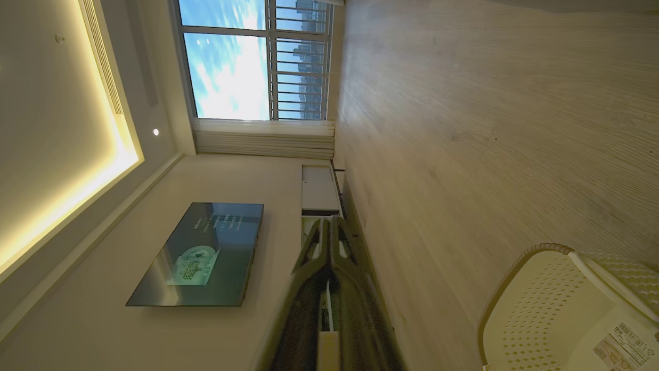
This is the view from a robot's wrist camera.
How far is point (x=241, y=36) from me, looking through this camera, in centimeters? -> 369.5 centimeters
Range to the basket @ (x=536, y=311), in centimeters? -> 47.6 centimeters
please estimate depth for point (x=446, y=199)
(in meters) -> 0.933 meters
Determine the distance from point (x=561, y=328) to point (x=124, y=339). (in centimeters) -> 205.6 centimeters
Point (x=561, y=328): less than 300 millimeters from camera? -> No
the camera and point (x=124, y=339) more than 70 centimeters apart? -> Yes
